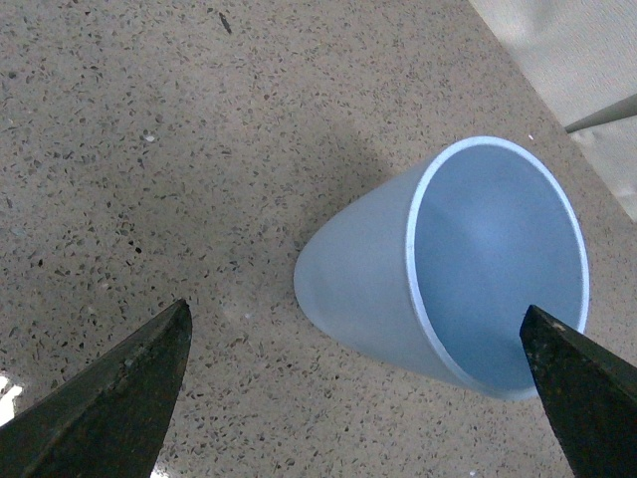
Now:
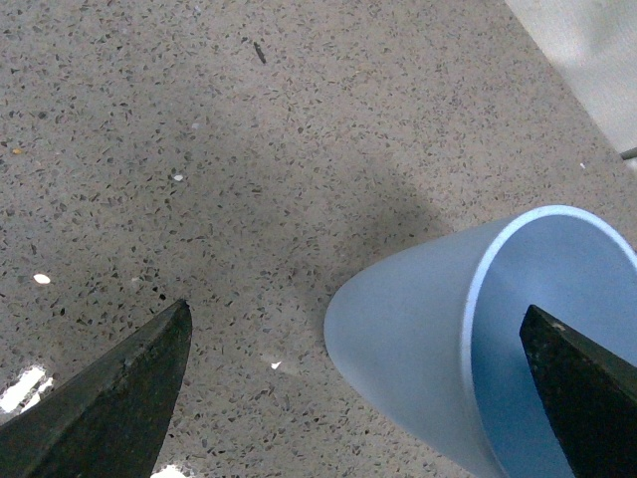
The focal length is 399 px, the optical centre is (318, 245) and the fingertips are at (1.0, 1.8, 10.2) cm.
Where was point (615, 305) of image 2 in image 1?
[546, 233]
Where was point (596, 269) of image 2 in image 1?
[529, 201]
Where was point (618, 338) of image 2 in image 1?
[550, 260]
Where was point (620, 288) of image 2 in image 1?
[549, 216]
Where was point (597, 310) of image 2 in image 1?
[532, 240]
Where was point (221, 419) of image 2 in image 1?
[198, 365]
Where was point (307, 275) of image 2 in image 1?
[276, 231]
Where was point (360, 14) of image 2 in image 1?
out of view
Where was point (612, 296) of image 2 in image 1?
[543, 225]
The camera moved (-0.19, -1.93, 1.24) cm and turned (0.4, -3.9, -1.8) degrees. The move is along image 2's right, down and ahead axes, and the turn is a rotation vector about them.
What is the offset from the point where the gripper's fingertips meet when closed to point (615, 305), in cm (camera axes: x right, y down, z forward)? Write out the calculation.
In image 1: (546, 233)
Lens distortion: small
Corrected for the turn = (546, 233) rotated by (-0.4, 3.9, 1.8) degrees = (584, 243)
Disparity in y = 243 − 305 = -62 px
Pixels from centre = 243 − 245 = -2 px
Depth = (focal length × move down − pixels from centre × move ahead) ÷ disparity = (399 × (-1.93) − (-2) × 1.24) ÷ (-62) = (-770.07 − (-2.48)) ÷ (-62) = -767.59 ÷ (-62) = 12.4 cm
Right of the camera ≈ 9.4 cm
Down from the camera ≈ 1.9 cm
Offset = (right, down, depth) − fingertips = (9.4, 1.9, 12.4) − (1.0, 1.8, 10.2) = (8.4, 0.1, 2.2) cm
Between the fingers? no
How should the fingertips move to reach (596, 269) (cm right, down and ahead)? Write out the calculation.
In image 1: (529, 201)
Lens distortion: small
Corrected for the turn = (529, 201) rotated by (-0.4, 3.9, 1.8) degrees = (566, 209)
Disparity in y = 209 − 269 = -60 px
Pixels from centre = 209 − 245 = -36 px
Depth = (focal length × move down − pixels from centre × move ahead) ÷ disparity = (399 × (-1.93) − (-36) × 1.24) ÷ (-60) = (-770.07 − (-44.64)) ÷ (-60) = -725.43 ÷ (-60) = 12.1 cm
Right of the camera ≈ 8.6 cm
Down from the camera ≈ 0.7 cm
Offset = (right, down, depth) − fingertips = (8.6, 0.7, 12.1) − (1.0, 1.8, 10.2) = (7.6, -1.1, 1.9) cm
Between the fingers? no
